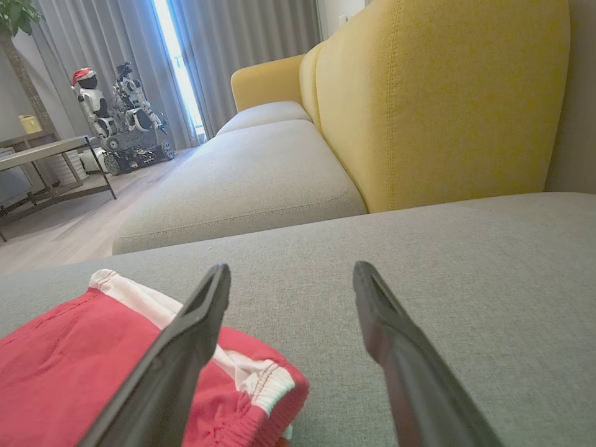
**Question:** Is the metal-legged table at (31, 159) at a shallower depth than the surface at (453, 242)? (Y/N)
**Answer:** N

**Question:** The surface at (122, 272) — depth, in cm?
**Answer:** about 39.0 centimeters

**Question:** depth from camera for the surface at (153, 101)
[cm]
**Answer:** about 351.8 centimeters

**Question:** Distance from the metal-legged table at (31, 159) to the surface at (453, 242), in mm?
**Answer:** about 2337 millimeters

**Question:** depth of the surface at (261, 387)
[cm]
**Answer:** about 14.2 centimeters

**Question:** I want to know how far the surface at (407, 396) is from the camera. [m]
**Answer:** about 0.064 meters

